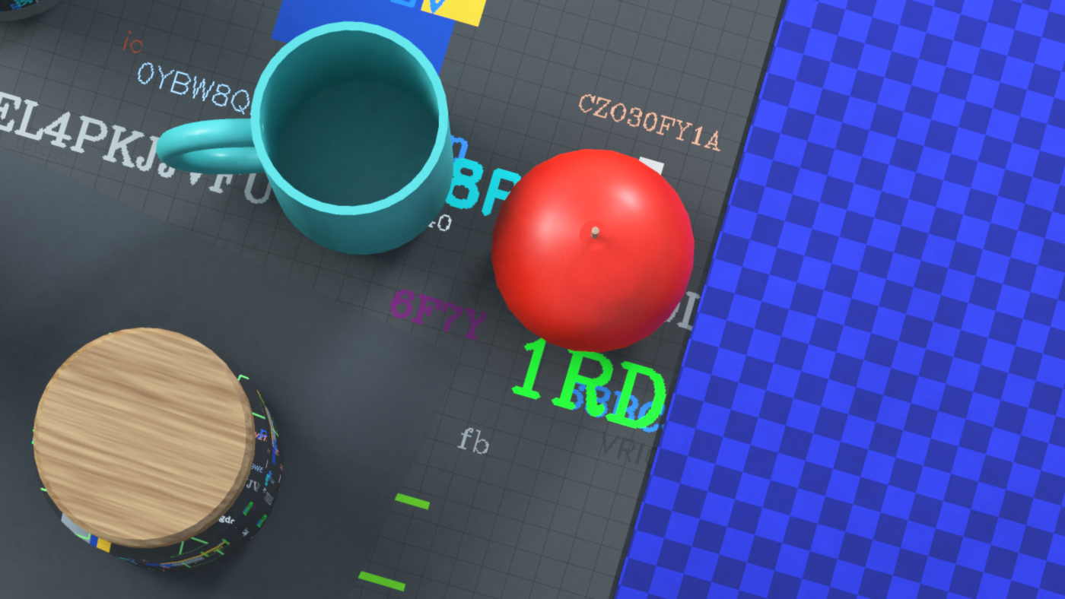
Prompt: Camera-to-jar at (157, 449) range?
Response: 41.1 inches

Prompt: Which of the mug at (338, 137) or the spot at pixel (987, 598) is the shorter distance from the camera?
Response: The mug at (338, 137)

Prompt: Estimate depth: the spot at pixel (223, 157).
Response: 44.6 inches

